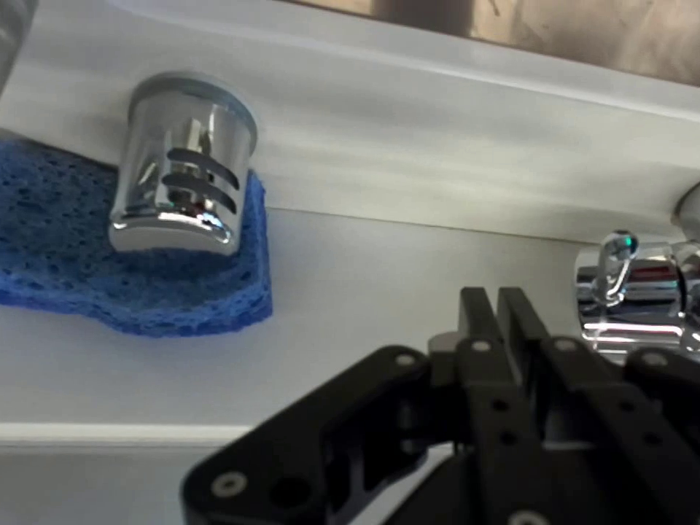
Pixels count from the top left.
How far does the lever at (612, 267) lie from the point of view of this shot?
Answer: 19.7 cm
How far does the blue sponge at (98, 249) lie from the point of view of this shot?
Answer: 19.4 cm
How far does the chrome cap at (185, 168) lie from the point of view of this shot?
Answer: 17.0 cm
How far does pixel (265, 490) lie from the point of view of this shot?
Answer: 8.5 cm
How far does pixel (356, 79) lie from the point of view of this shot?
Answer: 18.8 cm
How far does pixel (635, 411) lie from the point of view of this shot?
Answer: 9.3 cm
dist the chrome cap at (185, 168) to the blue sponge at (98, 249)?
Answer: 5.0 cm
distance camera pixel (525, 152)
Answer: 22.0 cm
